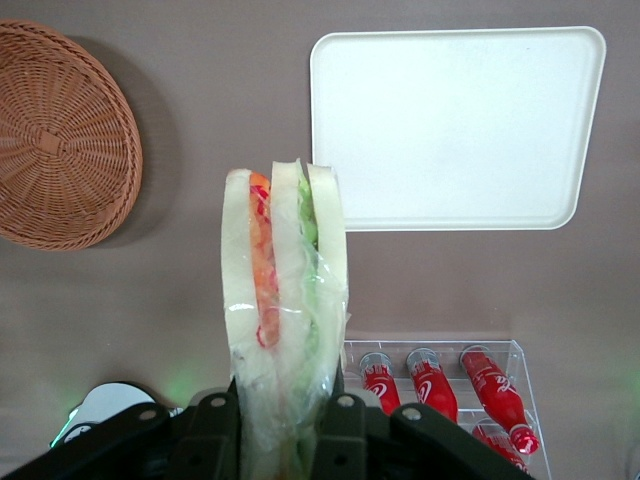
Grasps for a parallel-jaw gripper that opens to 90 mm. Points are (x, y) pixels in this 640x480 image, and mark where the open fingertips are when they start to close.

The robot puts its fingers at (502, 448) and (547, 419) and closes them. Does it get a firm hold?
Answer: Yes

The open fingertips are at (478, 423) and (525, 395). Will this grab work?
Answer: No

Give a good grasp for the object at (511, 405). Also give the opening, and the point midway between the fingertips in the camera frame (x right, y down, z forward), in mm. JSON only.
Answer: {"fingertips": [[505, 444], [530, 411]], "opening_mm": 60, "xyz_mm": [253, 238, 500]}

